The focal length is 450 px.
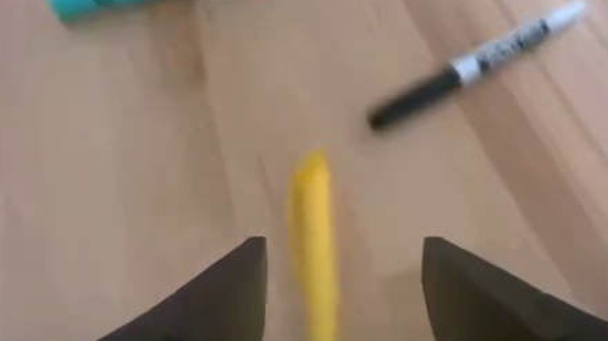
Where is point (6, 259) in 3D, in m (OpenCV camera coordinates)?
(-0.114, 0.034, 0.169)

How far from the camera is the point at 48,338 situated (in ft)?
0.511

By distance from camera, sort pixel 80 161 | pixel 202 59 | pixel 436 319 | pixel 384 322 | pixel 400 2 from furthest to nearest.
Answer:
pixel 400 2, pixel 202 59, pixel 80 161, pixel 384 322, pixel 436 319

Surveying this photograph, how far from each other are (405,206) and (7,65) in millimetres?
196

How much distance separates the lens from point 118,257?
17.0 centimetres

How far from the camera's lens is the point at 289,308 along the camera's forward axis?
0.533 feet

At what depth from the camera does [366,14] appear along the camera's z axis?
0.233 m

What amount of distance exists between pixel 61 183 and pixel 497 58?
20.3cm

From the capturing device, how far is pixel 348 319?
16.1cm

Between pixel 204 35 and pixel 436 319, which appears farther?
pixel 204 35

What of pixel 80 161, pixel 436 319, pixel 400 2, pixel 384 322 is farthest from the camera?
pixel 400 2

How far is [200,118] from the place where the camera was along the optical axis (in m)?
0.200

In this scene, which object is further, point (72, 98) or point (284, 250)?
point (72, 98)

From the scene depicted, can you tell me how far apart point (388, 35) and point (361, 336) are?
0.479ft

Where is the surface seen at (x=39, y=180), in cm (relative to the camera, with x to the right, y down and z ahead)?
(-11.0, 0.4, 18.5)

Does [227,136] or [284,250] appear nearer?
[284,250]

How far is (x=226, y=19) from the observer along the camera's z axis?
0.752 feet

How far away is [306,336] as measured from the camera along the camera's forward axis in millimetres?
158

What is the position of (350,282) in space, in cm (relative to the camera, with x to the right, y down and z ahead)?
(1.7, 4.2, 16.8)

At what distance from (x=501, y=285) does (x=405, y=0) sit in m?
0.195

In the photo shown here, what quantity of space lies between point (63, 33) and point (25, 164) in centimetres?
7.4

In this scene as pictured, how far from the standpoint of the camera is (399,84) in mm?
212

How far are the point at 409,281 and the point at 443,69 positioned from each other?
107 millimetres
